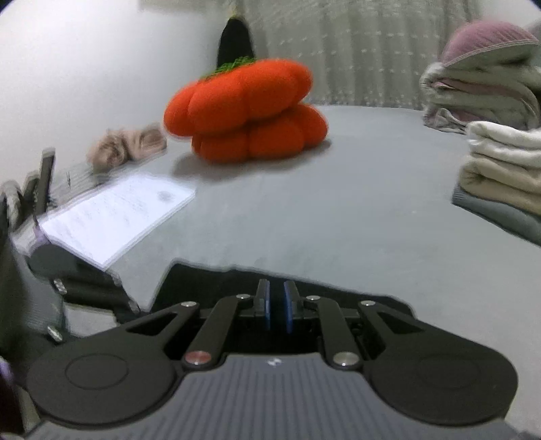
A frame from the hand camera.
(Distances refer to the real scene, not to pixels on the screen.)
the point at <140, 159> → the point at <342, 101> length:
193.9 centimeters
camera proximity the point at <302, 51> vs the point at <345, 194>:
the point at <345, 194>
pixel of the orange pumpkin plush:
<247, 111>
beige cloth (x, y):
<129, 146>
